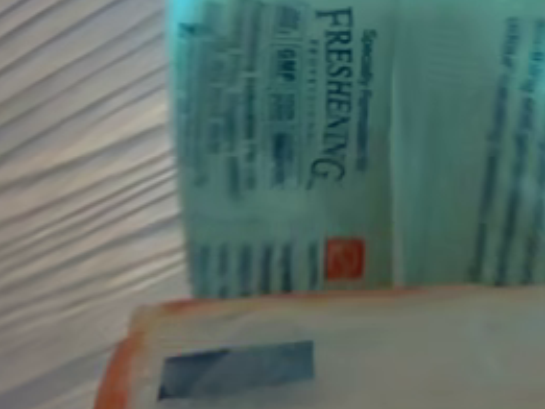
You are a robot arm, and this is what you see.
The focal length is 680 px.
Could you estimate how far the point at 101,103 is from the camera? 232 millimeters
Could you estimate how far the point at 72,109 is from the camera? 234 millimeters
Could you estimate how far the point at 59,326 is from the camera? 261 millimeters
Could you estimate how far the point at 97,115 is from the camera? 233 millimeters
Could you estimate how far the point at 151,88 is from the camera? 228 millimeters
Could you estimate how far the point at 36,274 is from the camera? 255 millimeters
camera to the point at 44,282 distance pls 256 millimeters
